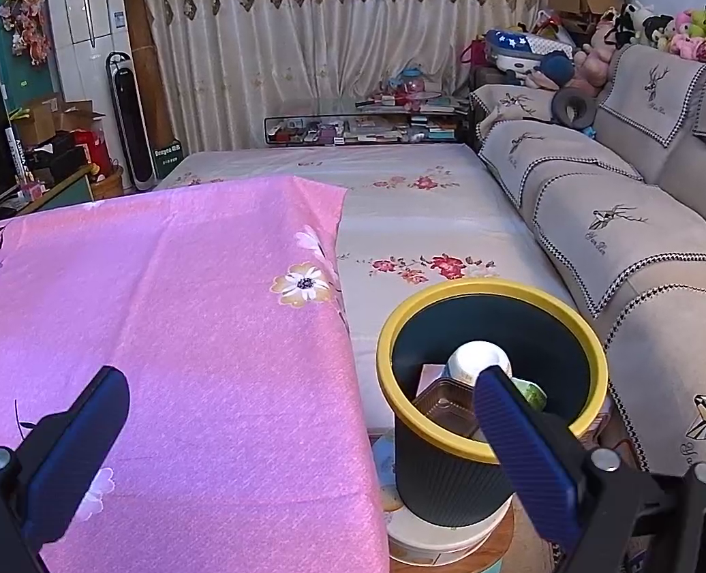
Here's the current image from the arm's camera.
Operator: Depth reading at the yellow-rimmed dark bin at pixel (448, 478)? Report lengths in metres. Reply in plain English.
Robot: 0.362 meters.
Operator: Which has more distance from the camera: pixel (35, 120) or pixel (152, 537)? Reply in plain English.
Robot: Pixel (35, 120) is farther.
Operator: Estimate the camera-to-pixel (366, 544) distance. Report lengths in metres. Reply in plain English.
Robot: Approximately 0.204 meters.
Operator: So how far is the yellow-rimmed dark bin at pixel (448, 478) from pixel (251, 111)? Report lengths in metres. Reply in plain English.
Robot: Around 2.856 meters.
